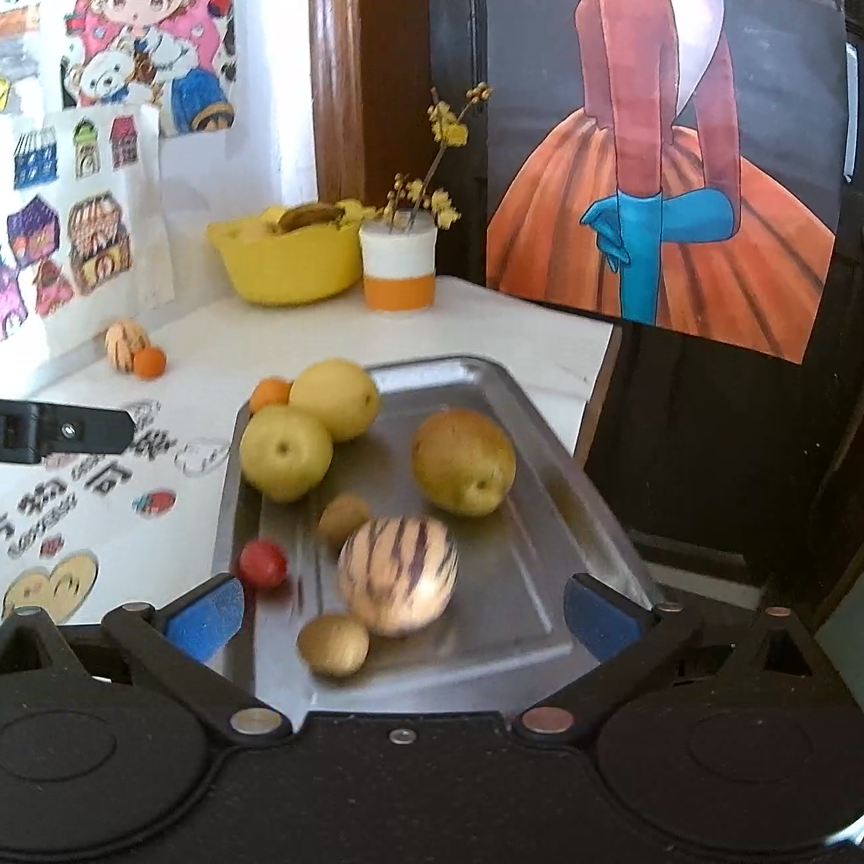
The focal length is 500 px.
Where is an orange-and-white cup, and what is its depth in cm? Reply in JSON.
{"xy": [399, 259], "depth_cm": 48.4}
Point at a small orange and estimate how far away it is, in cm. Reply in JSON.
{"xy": [273, 391], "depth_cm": 34.5}
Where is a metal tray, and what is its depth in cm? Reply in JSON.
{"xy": [498, 649], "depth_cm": 19.9}
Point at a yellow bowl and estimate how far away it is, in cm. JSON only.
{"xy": [306, 265], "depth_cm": 50.8}
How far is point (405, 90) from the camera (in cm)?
60.1
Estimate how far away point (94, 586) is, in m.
0.235
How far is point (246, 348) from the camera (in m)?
0.476
